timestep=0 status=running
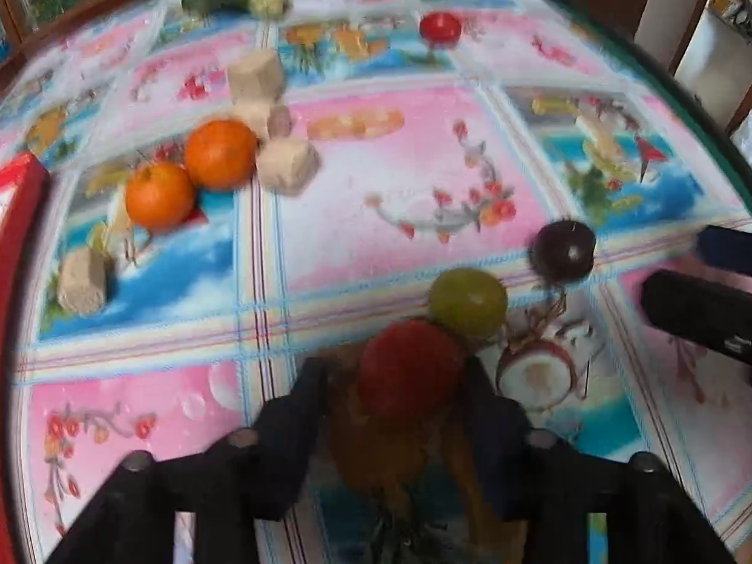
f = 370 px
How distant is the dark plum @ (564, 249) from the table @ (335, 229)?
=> 9.3 centimeters
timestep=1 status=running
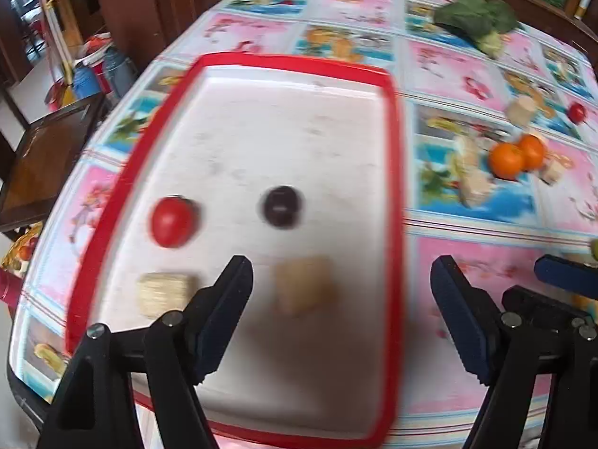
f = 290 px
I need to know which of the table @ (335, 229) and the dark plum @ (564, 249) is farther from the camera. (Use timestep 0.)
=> the table
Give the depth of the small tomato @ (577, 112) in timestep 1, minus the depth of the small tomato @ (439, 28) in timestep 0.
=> 7.8 centimeters
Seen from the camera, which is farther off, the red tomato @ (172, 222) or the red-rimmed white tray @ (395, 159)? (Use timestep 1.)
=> the red-rimmed white tray
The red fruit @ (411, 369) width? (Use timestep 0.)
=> 3.0 centimeters
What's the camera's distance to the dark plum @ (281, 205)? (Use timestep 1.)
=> 17.6 centimeters
